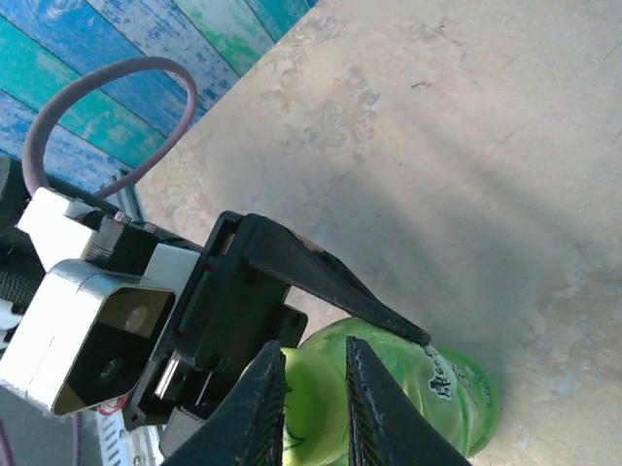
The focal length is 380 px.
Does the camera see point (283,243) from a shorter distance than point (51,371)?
nope
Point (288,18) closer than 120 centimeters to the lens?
yep
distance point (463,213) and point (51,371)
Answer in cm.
roughly 30.2 centimeters
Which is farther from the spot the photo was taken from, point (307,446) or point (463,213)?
point (463,213)
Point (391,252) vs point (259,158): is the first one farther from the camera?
nope
